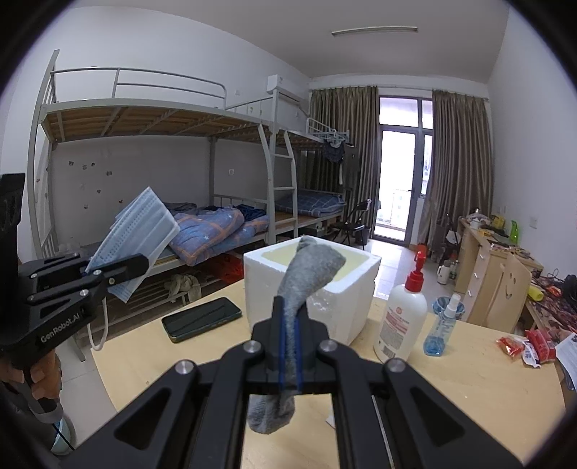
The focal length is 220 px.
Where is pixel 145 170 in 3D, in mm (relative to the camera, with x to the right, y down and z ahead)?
(-1465, -764, 1813)

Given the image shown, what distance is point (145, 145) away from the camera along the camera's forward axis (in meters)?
1.725

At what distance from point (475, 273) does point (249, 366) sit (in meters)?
2.012

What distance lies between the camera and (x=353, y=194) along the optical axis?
360.0cm

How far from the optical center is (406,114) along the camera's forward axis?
2878 mm

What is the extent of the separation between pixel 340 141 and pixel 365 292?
280.8 cm

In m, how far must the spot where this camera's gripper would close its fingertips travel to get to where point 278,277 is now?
0.175

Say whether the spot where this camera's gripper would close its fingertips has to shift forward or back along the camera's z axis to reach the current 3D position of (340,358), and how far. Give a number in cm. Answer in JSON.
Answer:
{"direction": "back", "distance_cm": 5.9}

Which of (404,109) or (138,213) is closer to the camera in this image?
(138,213)

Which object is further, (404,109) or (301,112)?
(301,112)

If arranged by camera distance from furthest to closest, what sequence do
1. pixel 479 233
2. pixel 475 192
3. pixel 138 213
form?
pixel 475 192
pixel 479 233
pixel 138 213

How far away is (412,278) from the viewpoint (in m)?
0.282

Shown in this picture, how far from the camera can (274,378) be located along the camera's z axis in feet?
0.212

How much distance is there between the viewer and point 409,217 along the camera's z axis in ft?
10.807

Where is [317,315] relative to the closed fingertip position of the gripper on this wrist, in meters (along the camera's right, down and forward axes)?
(0.035, 0.052, 0.143)

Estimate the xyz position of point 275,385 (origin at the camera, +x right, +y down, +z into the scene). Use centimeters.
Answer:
(-0.4, 4.6, 6.3)

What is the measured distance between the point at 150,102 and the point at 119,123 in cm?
49.7

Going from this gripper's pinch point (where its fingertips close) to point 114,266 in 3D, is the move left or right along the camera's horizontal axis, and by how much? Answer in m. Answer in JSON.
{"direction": "left", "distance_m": 0.130}

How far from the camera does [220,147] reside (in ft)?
8.256

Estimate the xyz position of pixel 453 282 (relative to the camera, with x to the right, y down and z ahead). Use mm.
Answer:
(1980, 442, 2093)

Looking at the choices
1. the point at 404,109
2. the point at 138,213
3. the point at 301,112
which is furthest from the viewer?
the point at 301,112

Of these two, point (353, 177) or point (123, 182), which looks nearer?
point (123, 182)

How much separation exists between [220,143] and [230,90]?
787 mm

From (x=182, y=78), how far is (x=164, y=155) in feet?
3.228

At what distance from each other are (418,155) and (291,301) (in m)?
3.870

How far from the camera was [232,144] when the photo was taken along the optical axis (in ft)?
8.720

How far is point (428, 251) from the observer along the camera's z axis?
2.870m
